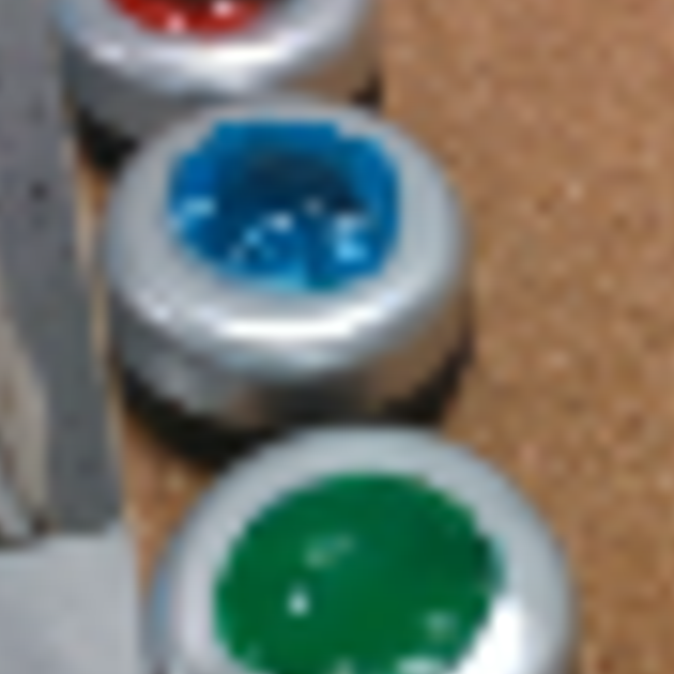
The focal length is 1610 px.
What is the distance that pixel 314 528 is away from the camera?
25.1 centimetres

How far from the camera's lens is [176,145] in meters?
0.306

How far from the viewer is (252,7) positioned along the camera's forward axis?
33.5 centimetres

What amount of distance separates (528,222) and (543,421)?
54 mm

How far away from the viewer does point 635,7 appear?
392mm

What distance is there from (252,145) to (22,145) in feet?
3.335

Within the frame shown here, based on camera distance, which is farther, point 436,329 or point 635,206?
point 635,206

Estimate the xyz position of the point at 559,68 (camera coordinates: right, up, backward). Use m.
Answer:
(0.052, 0.063, -0.379)

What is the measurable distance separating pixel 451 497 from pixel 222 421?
2.22 inches

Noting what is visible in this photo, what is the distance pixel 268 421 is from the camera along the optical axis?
0.290 metres

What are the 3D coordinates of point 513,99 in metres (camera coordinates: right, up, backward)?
(0.041, 0.055, -0.373)

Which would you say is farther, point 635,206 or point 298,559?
point 635,206

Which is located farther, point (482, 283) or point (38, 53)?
point (38, 53)

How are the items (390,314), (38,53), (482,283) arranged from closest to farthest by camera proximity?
1. (390,314)
2. (482,283)
3. (38,53)

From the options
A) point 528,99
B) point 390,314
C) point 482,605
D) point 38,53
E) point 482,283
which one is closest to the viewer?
point 482,605

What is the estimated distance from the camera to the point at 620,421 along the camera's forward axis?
12.22 inches

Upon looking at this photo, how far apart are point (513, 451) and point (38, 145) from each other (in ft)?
3.377

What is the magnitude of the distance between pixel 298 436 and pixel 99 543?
59.3cm

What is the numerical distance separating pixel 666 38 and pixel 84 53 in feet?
0.454

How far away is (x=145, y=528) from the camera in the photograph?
29.9cm

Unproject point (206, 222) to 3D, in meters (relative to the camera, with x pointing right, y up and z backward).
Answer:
(-0.023, 0.020, -0.292)

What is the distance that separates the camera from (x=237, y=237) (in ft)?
0.954

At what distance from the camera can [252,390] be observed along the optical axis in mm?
285
